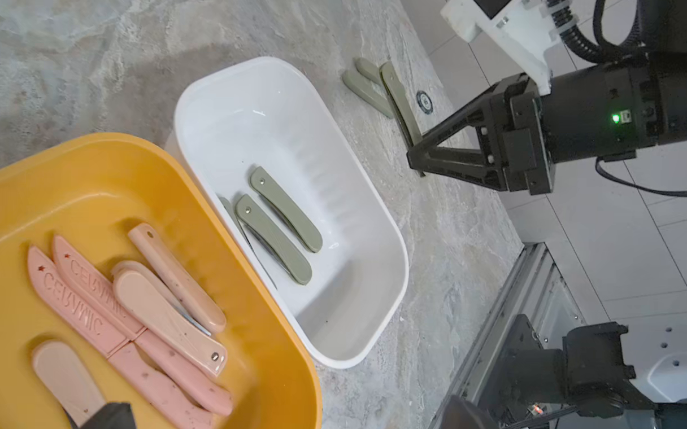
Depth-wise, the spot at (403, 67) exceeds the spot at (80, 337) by 38.4 centimeters.
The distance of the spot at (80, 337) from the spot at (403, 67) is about 54.9 centimeters.
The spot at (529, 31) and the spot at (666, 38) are 6.7 centimeters apart.
